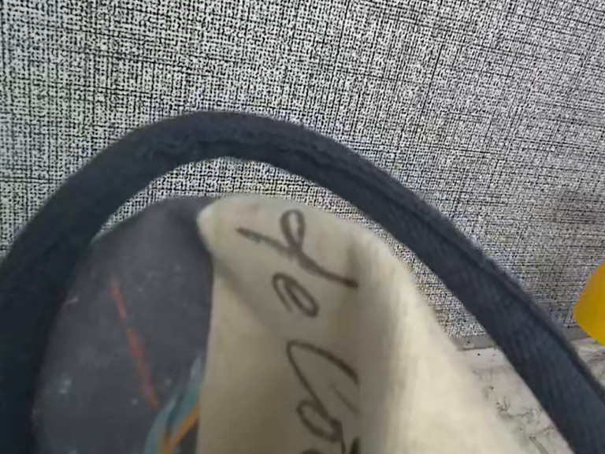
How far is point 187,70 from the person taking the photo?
0.46 m

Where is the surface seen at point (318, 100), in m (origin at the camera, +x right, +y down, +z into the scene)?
(0.019, -0.117, 0.508)

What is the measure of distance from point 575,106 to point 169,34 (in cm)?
46.2

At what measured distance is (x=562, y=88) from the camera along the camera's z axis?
57.1cm

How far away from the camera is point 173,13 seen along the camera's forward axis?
43.4 centimetres

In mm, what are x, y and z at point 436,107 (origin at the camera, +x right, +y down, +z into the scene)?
(146, -120, 544)

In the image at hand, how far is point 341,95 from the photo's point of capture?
51.1 cm

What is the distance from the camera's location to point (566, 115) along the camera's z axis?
0.59 m

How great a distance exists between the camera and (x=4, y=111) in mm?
446

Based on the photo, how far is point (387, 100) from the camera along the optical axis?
0.53 metres

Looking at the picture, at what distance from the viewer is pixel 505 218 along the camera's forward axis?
0.66 m

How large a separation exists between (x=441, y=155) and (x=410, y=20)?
0.511ft

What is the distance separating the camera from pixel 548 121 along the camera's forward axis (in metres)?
0.59

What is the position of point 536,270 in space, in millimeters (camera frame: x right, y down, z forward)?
(336, 58, 725)
